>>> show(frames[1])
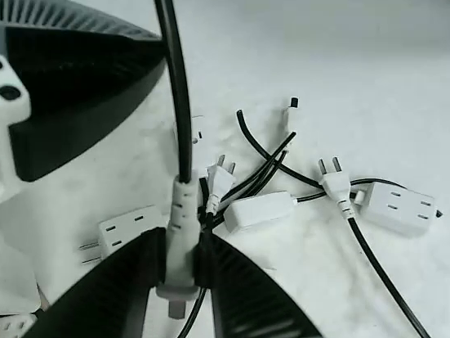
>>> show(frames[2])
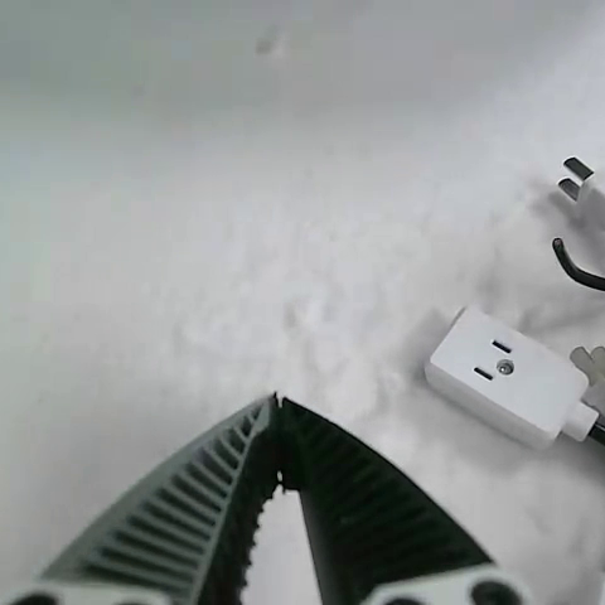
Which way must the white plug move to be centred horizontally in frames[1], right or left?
left
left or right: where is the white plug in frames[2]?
right
